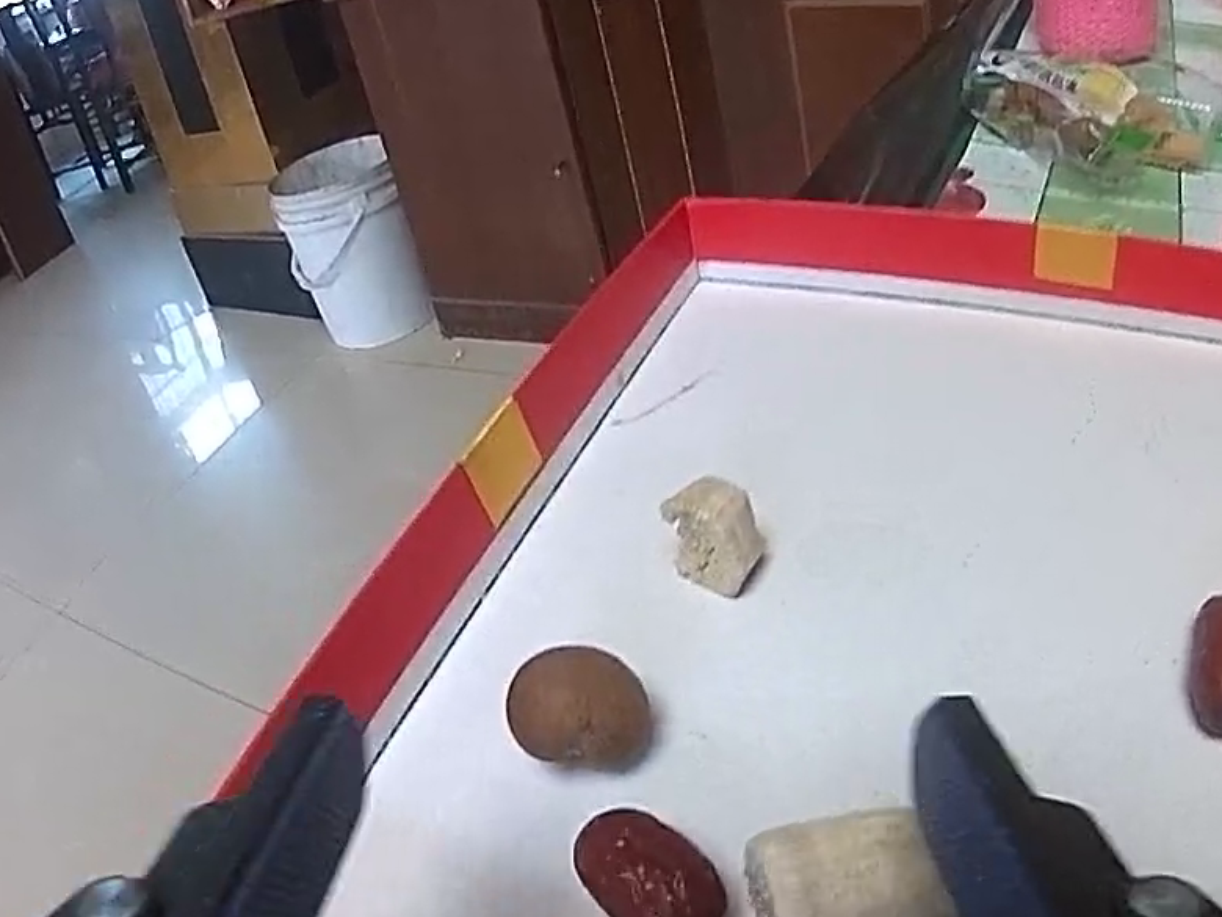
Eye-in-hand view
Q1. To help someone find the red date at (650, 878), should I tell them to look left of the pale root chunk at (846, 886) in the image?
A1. yes

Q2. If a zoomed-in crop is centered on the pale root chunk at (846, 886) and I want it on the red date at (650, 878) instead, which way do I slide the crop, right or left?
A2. left

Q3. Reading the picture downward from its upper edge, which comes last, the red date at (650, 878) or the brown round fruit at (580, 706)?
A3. the red date

